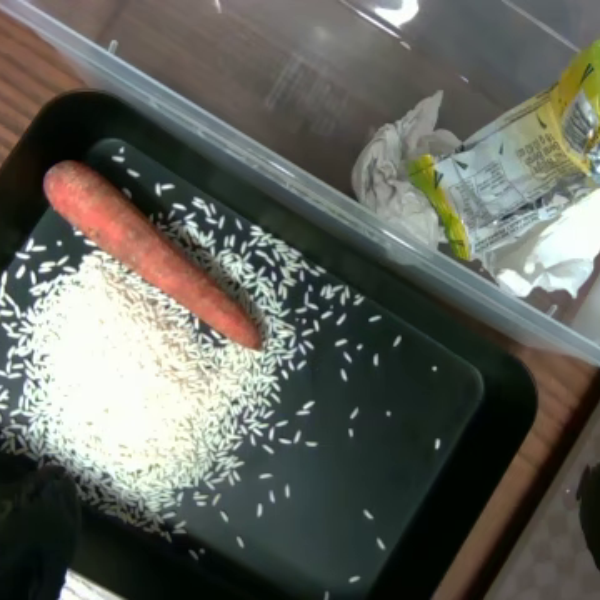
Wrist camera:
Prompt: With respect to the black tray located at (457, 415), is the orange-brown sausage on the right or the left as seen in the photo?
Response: left

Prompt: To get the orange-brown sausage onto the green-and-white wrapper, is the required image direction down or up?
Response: up

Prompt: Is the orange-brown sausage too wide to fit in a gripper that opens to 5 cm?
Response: No.

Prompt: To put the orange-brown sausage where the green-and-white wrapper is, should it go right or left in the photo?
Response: right

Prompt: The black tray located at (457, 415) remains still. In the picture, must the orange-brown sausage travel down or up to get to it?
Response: down

